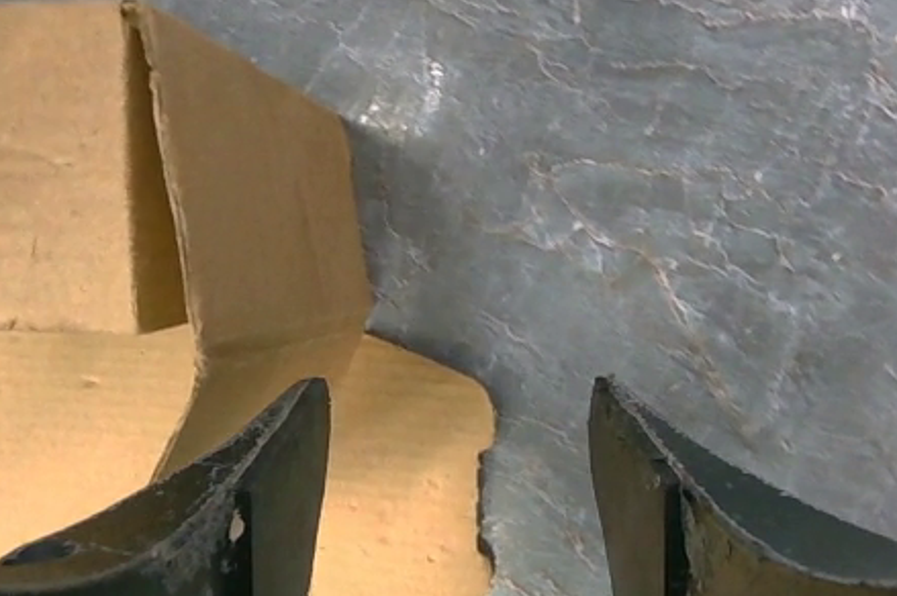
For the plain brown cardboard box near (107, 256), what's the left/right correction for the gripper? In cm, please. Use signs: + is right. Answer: -5.2
